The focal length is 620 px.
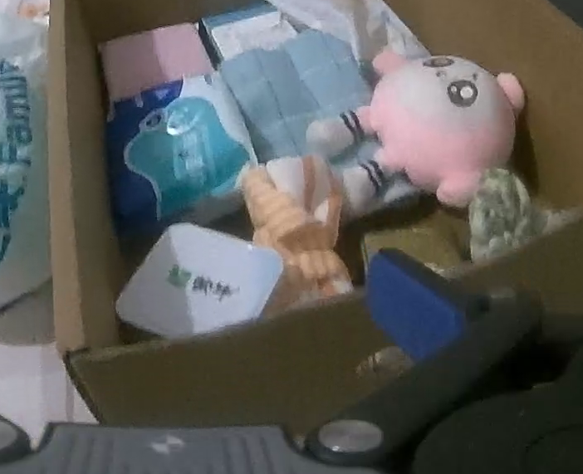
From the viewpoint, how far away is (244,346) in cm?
18.2

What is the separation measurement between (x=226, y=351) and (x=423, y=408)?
0.117m

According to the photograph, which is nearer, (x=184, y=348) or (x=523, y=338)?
(x=523, y=338)

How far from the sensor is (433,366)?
7.8cm

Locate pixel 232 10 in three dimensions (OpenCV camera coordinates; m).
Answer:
(-0.044, -0.179, 0.465)

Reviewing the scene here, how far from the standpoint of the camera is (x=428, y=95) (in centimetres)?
33.1

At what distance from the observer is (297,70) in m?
0.405

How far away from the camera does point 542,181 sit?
0.345 metres

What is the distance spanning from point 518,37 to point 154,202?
233 millimetres

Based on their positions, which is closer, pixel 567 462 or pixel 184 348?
pixel 567 462

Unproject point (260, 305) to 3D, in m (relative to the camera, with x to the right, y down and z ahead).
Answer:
(-0.013, 0.029, 0.264)

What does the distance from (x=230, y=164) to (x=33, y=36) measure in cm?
16.2

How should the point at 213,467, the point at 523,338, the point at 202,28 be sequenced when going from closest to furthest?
the point at 213,467 < the point at 523,338 < the point at 202,28

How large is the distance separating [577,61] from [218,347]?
0.793 feet

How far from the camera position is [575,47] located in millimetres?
294

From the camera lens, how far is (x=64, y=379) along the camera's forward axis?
12.53 inches

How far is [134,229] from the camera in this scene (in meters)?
0.341

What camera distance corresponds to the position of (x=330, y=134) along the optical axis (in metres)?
0.357

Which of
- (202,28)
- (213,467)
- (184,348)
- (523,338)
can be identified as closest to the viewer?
(213,467)

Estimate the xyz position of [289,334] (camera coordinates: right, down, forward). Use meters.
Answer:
(0.000, 0.029, 0.183)

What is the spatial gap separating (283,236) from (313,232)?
0.015 metres

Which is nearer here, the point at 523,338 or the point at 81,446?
the point at 81,446

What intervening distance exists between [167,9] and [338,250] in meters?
0.250
